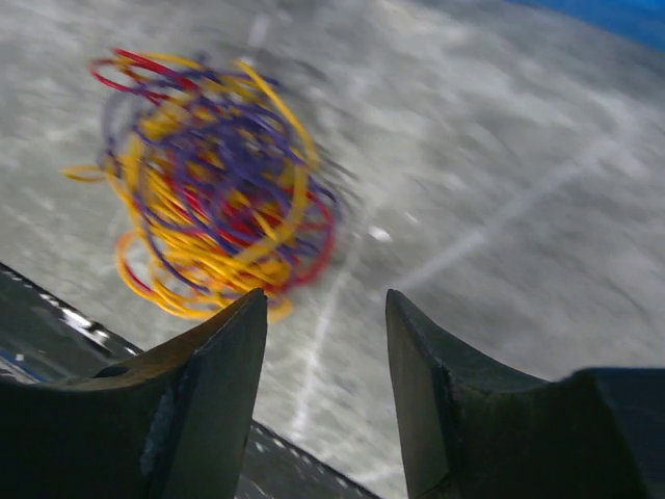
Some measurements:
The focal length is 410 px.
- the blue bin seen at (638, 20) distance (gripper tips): 14 centimetres
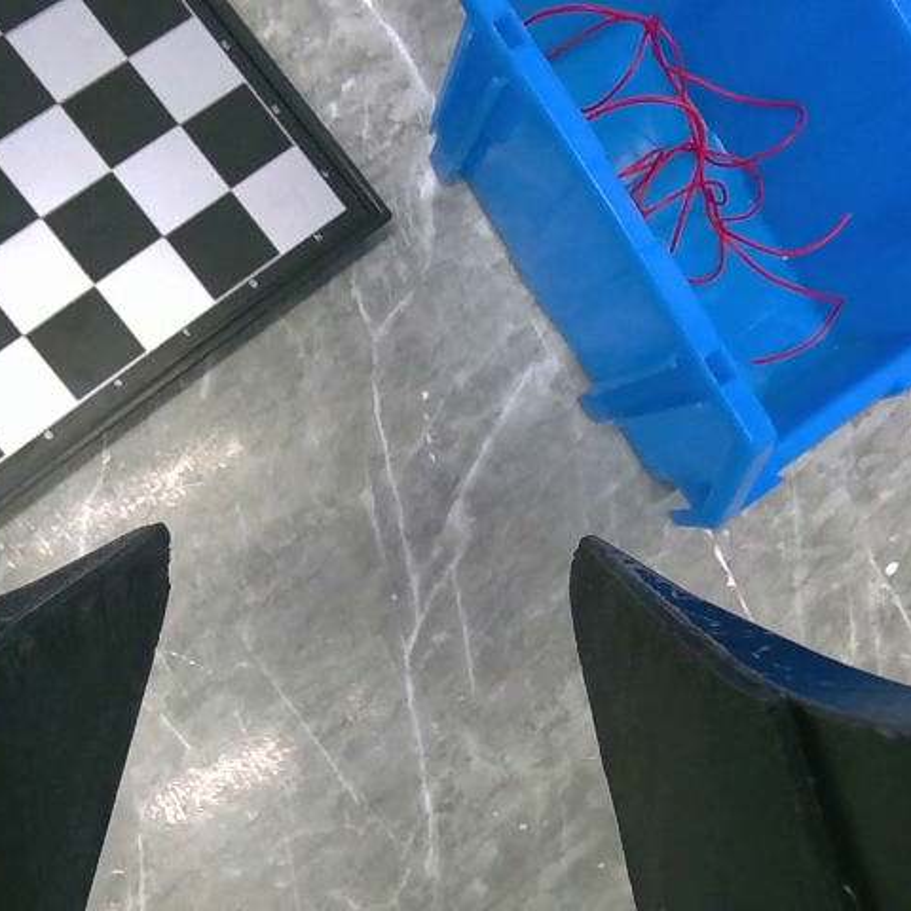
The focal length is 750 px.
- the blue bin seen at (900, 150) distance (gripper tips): 30 centimetres
